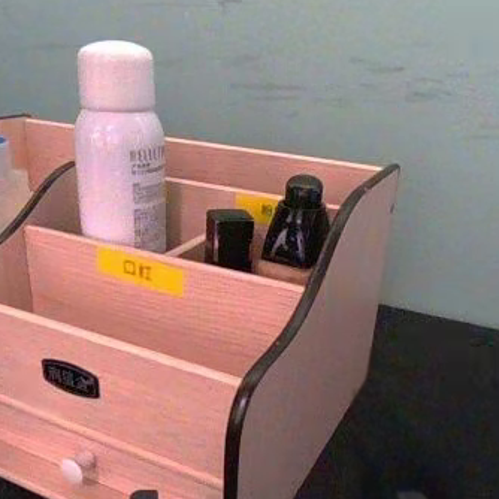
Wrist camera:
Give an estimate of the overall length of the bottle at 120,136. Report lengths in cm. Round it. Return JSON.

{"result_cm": 9}

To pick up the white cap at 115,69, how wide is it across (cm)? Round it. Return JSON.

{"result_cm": 3}

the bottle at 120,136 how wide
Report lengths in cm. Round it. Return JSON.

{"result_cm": 4}

